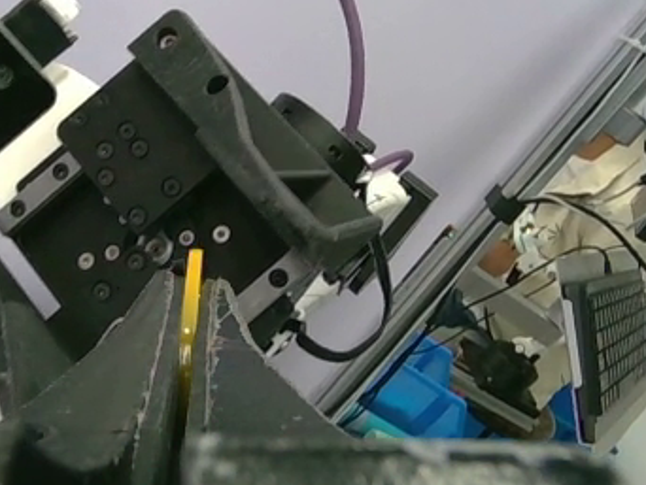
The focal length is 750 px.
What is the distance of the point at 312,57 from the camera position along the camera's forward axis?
2.466ft

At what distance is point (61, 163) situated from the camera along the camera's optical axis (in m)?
0.247

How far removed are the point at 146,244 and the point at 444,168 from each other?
60.3cm

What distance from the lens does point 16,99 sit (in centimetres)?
25.7

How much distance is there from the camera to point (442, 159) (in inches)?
31.78

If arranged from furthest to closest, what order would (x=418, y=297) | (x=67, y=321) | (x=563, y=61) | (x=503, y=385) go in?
1. (x=503, y=385)
2. (x=418, y=297)
3. (x=563, y=61)
4. (x=67, y=321)

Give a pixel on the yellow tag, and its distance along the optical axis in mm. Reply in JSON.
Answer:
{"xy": [191, 306], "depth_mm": 121}

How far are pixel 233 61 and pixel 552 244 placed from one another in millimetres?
402

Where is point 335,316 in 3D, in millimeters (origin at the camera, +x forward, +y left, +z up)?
(889, -12, -86)

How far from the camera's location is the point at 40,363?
0.629 ft

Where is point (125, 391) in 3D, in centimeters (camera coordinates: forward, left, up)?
(8.6, 2.3, -1.7)

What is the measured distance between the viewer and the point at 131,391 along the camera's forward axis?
0.281 ft

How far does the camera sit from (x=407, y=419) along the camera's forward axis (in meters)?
1.155

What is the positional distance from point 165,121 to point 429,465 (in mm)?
218

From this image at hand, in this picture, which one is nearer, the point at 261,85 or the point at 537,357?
the point at 261,85

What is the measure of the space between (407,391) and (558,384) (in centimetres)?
61.2

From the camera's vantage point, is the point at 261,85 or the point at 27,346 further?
the point at 261,85

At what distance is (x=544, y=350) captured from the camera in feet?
5.032
